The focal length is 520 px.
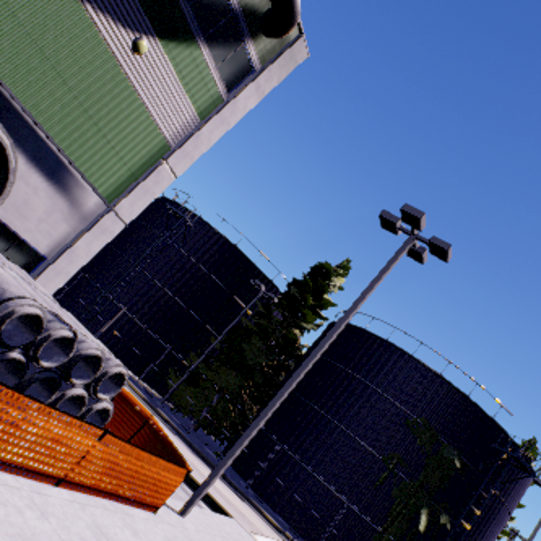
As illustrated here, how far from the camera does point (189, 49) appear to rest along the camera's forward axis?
1765 cm

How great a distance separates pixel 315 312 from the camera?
38.5 metres

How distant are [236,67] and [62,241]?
8.65 meters

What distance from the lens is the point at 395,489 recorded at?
2855 centimetres

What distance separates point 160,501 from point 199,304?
29934 millimetres

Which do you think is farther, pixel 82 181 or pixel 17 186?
pixel 82 181

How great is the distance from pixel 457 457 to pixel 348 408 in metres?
6.93

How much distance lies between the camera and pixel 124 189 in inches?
729

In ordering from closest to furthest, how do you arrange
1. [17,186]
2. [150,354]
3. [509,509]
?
[17,186] → [509,509] → [150,354]

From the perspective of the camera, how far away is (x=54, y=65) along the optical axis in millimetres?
15047

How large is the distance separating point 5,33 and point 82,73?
2147 millimetres

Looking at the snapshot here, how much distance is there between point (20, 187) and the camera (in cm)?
1602

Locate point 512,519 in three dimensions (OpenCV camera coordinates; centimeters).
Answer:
(2104, 2151, 4208)

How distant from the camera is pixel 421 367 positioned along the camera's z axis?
3110cm

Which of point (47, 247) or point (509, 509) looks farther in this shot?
point (509, 509)

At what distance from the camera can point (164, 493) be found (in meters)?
11.2

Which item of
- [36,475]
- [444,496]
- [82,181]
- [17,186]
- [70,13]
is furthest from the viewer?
[444,496]

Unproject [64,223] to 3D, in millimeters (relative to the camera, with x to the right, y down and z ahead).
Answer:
(-6411, -1464, 17550)

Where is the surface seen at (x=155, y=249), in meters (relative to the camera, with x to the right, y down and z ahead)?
(-8.65, -1.57, 42.01)

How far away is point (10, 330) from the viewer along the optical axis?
448 inches

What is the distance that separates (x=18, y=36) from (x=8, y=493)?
11486 millimetres

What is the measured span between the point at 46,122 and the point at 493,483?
29.8 m

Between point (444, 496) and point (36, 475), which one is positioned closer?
point (36, 475)
